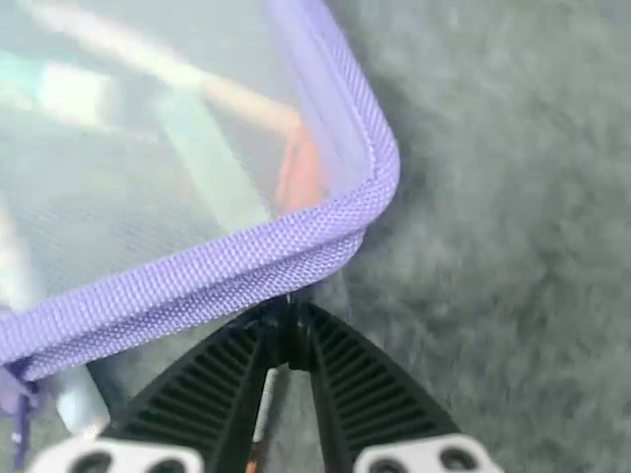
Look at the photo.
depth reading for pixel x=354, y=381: 10 centimetres
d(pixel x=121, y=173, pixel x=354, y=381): 12 centimetres
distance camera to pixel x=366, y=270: 16 centimetres
